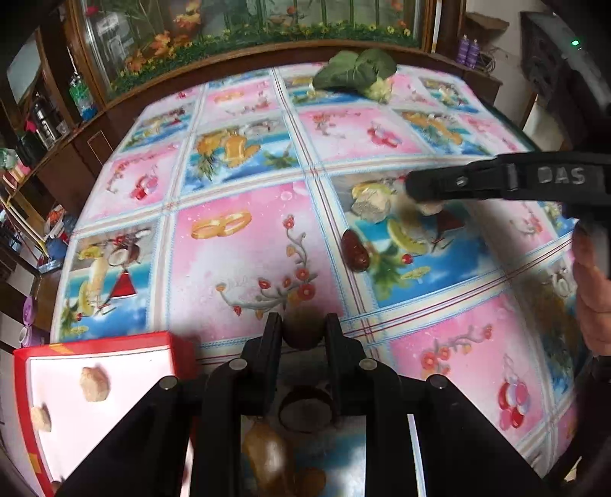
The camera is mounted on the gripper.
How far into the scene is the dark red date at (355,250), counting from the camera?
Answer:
160 millimeters
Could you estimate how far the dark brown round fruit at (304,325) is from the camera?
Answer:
123 millimeters
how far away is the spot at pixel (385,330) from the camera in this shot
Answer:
140 millimeters
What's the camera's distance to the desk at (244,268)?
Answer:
168 millimeters
